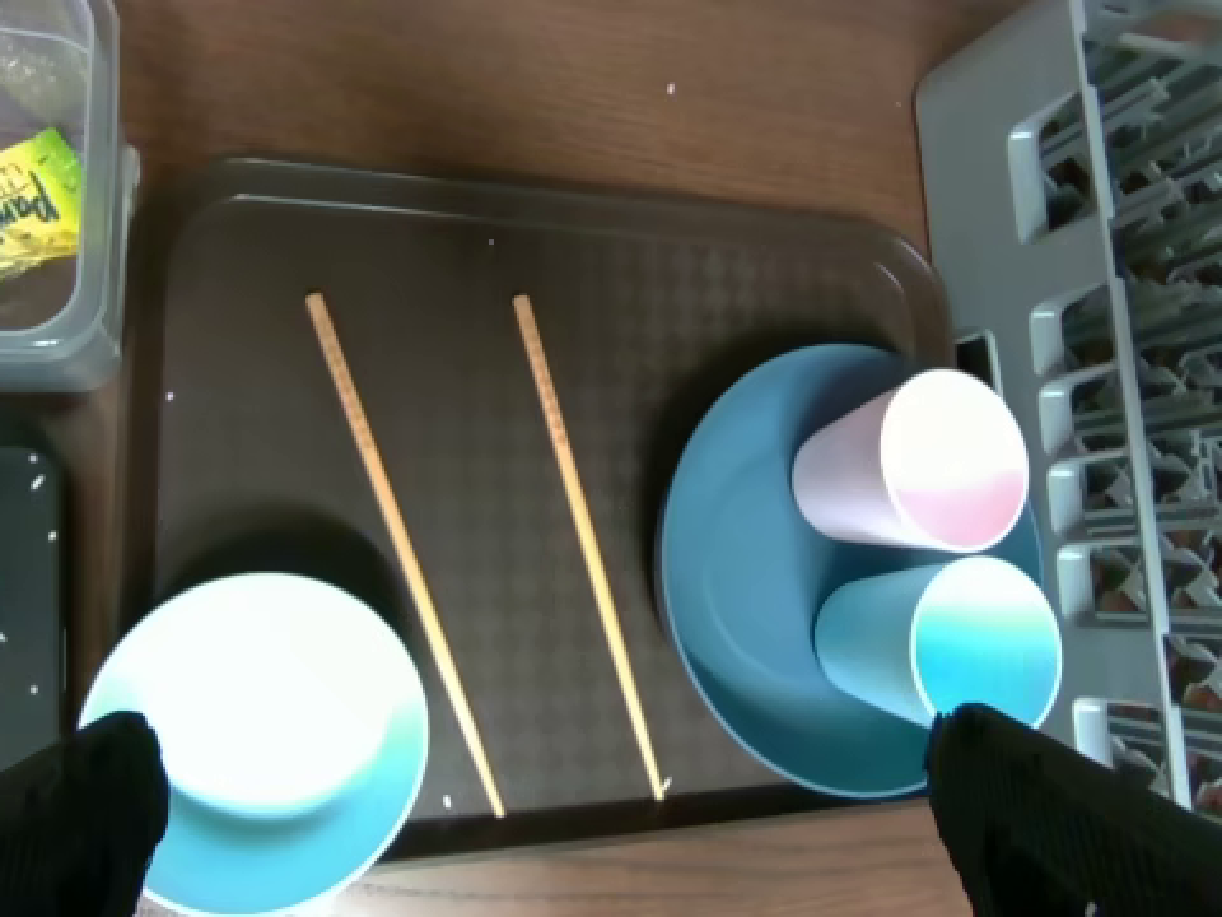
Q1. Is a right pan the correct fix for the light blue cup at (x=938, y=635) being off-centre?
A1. yes

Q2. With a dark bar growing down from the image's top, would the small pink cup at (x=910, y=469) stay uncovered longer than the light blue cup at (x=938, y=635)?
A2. no

